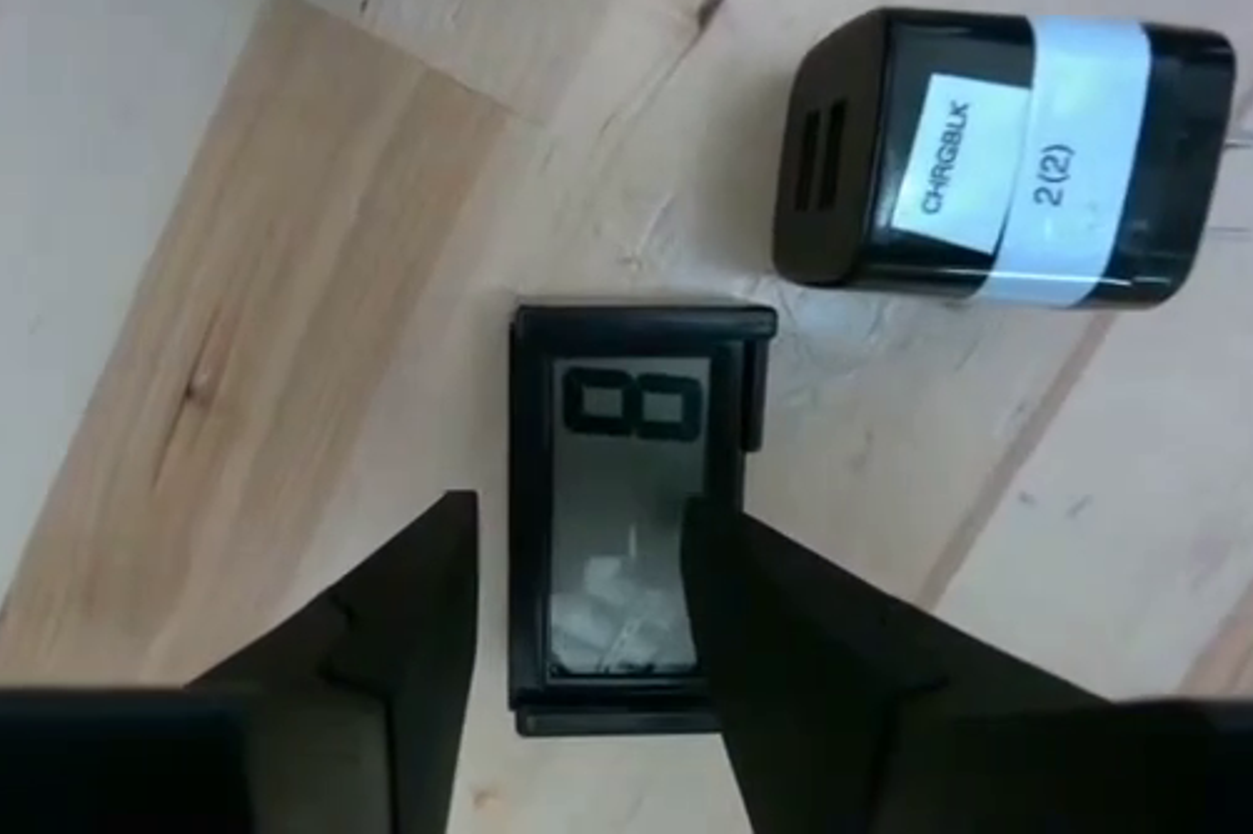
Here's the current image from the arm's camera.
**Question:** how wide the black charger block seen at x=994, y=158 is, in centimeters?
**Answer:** 3.1 centimeters.

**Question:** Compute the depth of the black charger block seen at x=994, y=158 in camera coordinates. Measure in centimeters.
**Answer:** 8.7 centimeters.

